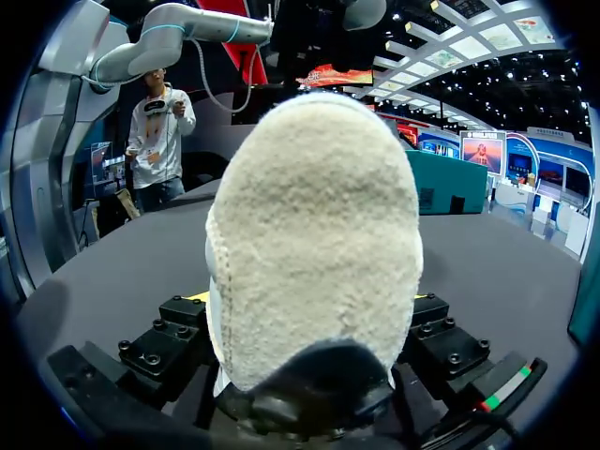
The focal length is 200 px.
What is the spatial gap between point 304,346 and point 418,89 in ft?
22.92

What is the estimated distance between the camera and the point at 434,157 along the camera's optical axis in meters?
0.35

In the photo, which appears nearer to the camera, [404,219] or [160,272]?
[404,219]

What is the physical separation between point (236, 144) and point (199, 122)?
0.69m

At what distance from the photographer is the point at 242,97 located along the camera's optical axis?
227.0 centimetres

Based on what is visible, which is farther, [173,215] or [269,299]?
[173,215]

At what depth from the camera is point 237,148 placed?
7.947 ft

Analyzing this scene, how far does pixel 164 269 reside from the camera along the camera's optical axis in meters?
0.18

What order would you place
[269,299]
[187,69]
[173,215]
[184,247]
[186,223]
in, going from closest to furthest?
[269,299]
[184,247]
[186,223]
[173,215]
[187,69]

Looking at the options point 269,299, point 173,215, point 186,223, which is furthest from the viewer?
point 173,215

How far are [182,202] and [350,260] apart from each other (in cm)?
54.0

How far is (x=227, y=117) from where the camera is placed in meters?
2.31

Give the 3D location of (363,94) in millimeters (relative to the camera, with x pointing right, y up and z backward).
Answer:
(1853, 3694, -4983)

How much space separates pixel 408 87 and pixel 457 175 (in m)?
6.44

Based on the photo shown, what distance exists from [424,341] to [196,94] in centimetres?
317.4

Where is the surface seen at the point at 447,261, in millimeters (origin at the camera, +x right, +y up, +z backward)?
(184, -56, -197)

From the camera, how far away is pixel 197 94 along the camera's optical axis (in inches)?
84.87

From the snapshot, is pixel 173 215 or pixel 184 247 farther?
pixel 173 215

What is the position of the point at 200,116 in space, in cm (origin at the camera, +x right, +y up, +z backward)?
(-142.1, 139.4, -226.1)

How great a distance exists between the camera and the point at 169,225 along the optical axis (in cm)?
30.6

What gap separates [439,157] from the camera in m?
0.35

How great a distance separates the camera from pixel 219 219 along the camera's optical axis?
0.165 ft
